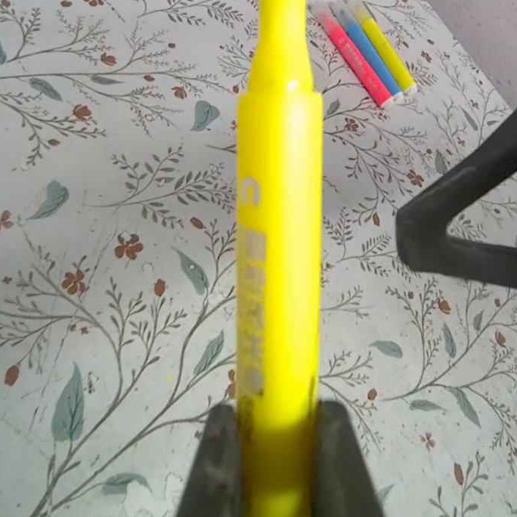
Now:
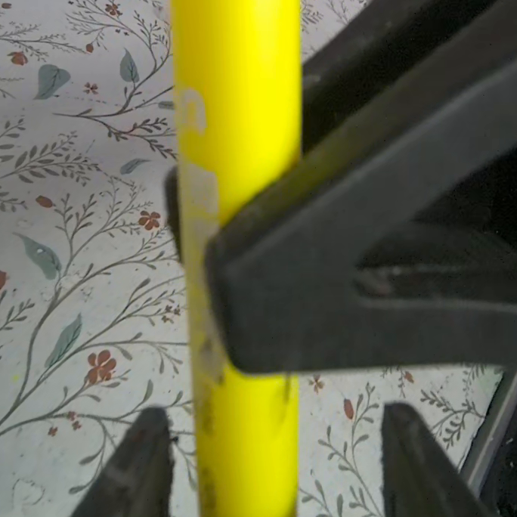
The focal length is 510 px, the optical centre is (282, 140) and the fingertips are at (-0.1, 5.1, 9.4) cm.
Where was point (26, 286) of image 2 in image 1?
[181, 297]
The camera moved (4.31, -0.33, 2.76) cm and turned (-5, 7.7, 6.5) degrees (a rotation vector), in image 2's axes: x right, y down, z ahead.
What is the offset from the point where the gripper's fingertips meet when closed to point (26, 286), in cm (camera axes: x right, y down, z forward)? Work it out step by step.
Same point in image 1: (181, 297)
Lens distortion: small
Without the rotation = (181, 297) rotated by (5, -7.7, -6.5) degrees = (127, 268)
Parallax in x = 127 - 26 = 101 px
Pixels from centre = 127 - 282 = -155 px
Depth = (focal length · move right - pixels from centre · move ahead) / parallax = (510 · 4.31 - (-155) · 2.76) / 101 = (2198.1 - (-427.8)) / 101 = 2625.9 / 101 = 26.0 cm
Right of the camera ≈ -13.0 cm
Down from the camera ≈ 7.0 cm
Offset = (right, down, depth) - fingertips = (-13.0, 7.0, 26.0) - (-0.1, 5.1, 9.4) = (-12.9, 1.9, 16.6) cm
Between the fingers? no
